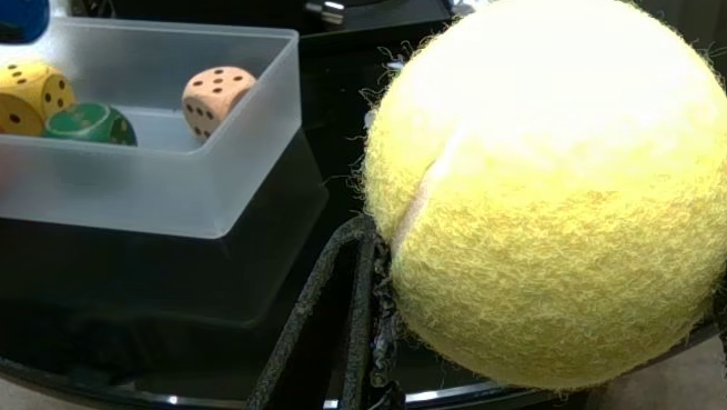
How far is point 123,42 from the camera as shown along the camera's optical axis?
630 mm

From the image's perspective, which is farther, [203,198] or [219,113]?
[219,113]

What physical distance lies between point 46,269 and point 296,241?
0.534ft

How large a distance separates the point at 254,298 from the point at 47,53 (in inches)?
12.62

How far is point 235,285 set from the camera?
0.478m

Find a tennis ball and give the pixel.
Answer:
(554, 187)

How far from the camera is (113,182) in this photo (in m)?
0.496

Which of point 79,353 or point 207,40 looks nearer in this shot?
point 79,353

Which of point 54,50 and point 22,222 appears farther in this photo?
point 54,50

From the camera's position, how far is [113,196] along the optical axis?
507 millimetres

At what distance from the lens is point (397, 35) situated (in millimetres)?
711

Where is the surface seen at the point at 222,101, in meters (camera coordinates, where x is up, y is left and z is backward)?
(0.076, 0.101, -0.565)

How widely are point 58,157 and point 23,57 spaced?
0.662 ft

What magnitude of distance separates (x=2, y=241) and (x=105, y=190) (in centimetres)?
9.5

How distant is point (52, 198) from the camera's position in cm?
52.8

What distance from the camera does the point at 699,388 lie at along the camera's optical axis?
0.811m

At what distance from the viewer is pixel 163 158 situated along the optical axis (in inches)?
18.35

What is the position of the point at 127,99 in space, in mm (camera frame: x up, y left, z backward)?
(89, 196, -659)
